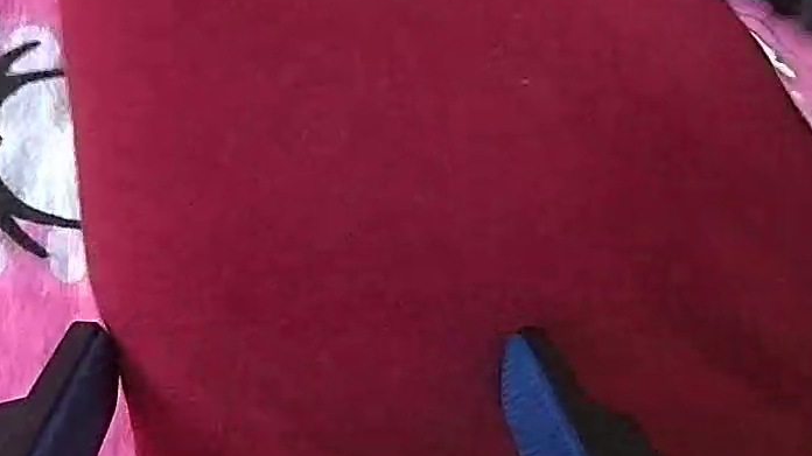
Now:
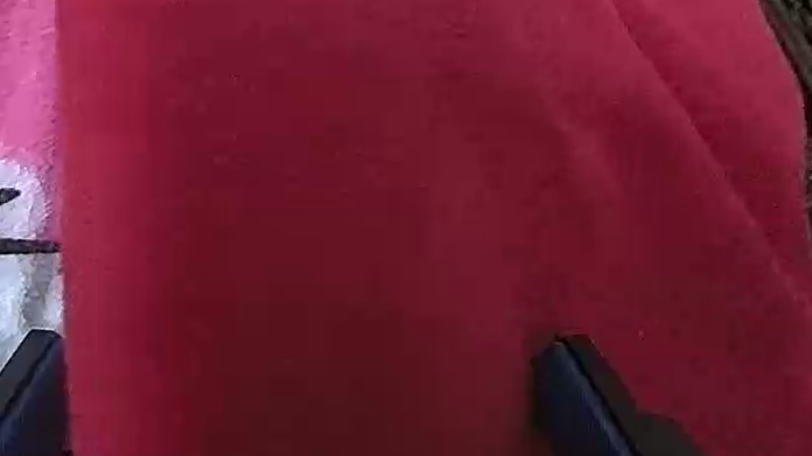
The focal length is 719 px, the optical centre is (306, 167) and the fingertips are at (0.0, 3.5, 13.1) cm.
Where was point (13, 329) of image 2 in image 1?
[47, 136]
